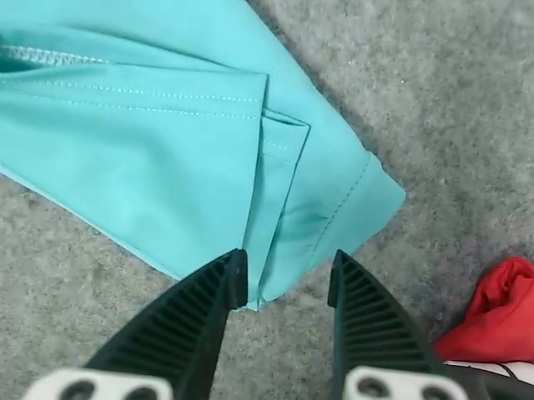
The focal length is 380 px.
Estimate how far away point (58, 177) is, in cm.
17.2
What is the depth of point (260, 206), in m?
0.180
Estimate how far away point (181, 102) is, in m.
0.169
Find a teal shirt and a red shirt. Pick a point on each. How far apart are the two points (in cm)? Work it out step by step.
Teal shirt: at (167, 142), depth ≈ 17.3 cm
Red shirt: at (492, 313), depth ≈ 19.3 cm
Difference in the image plane ≈ 18.2 cm
Depth difference = 19.3 - 17.3 = 2.0 cm
Distance = sqrt(difference in the image plane^2 + depth difference^2) = sqrt(18.2^2 + 2.0^2) = 18.3 cm
